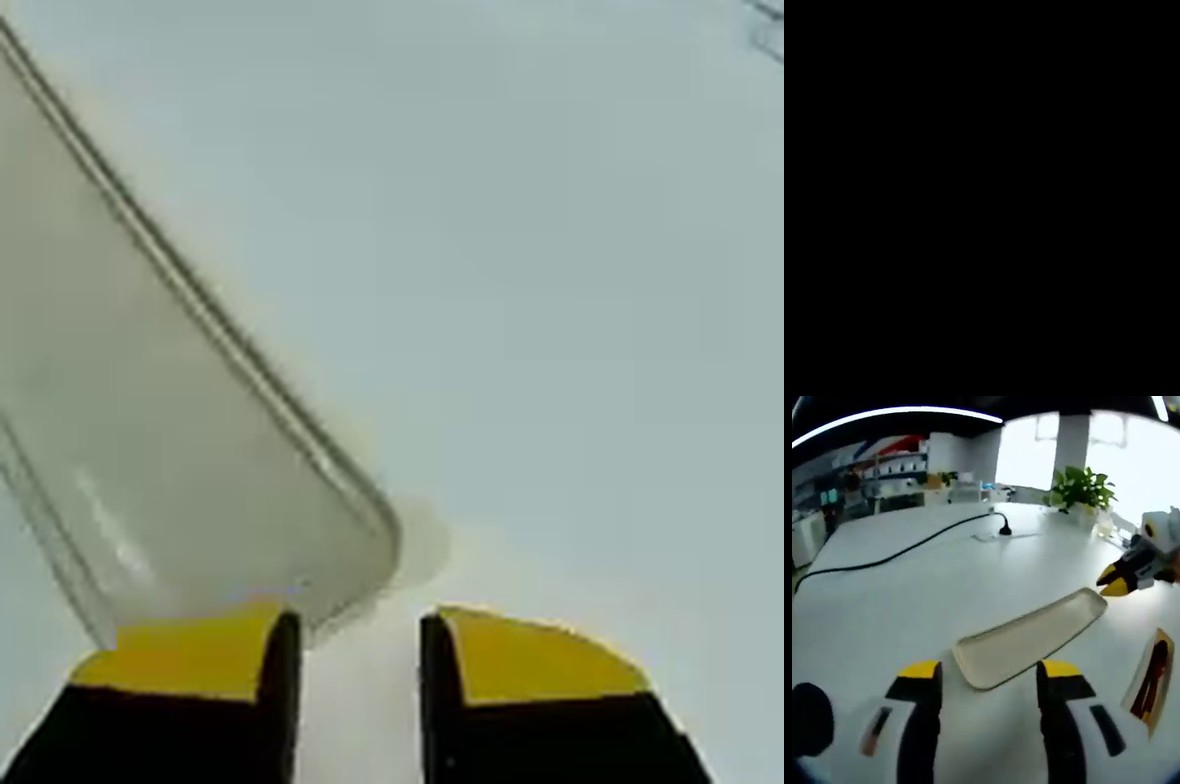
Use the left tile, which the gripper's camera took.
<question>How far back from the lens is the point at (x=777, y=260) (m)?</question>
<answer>0.212 m</answer>
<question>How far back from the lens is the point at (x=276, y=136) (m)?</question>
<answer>0.219 m</answer>
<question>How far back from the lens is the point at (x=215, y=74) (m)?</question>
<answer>0.233 m</answer>
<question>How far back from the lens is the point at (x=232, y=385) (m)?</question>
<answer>0.170 m</answer>
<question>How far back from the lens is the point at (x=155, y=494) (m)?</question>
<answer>0.154 m</answer>
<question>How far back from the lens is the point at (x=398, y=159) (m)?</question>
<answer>0.218 m</answer>
